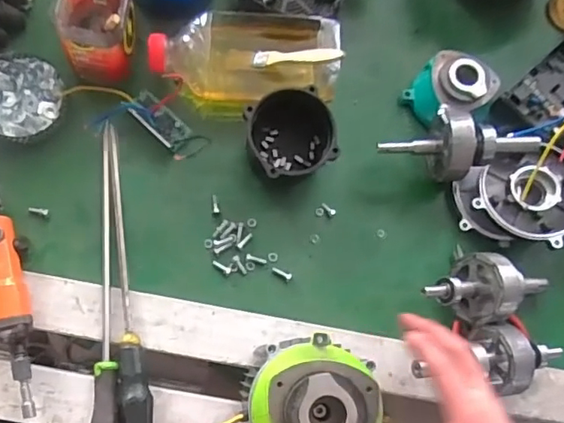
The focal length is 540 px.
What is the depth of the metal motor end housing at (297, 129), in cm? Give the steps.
Endpoints: (246, 134), (336, 134)
Real span ≈ 10.2 cm
Span in pixels = 336 - 246 = 90 px
Distance from the camera = focal length × real span / span in pixels = 540 × 10.2 / 90 = 61.2 cm
